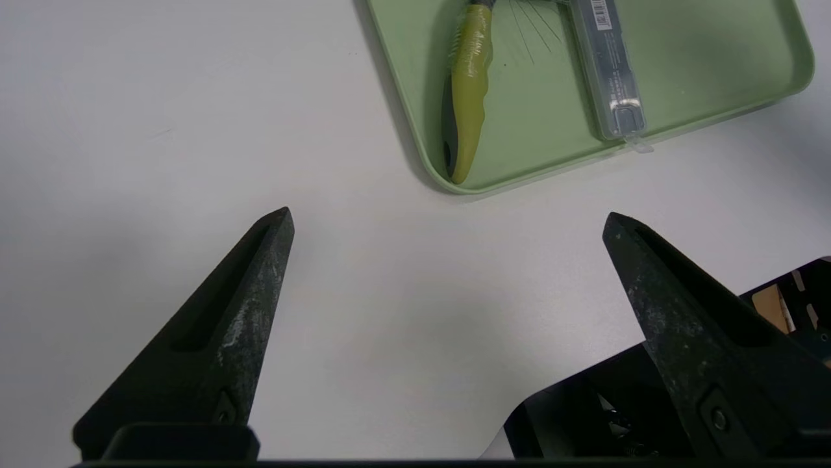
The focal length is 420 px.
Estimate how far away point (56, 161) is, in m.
0.237
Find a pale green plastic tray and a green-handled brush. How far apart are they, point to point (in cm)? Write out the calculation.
Pale green plastic tray: pixel (719, 51), depth ≈ 35.9 cm
Green-handled brush: pixel (465, 85), depth ≈ 26.8 cm
Offset across the image ≈ 24.0 cm
Depth offset = 35.9 - 26.8 = 9.1 cm
Total distance = sqrt(offset across the image^2 + depth offset^2) = sqrt(24.0^2 + 9.1^2) = 25.7 cm
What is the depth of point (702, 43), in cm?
35.5
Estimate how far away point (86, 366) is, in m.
0.230
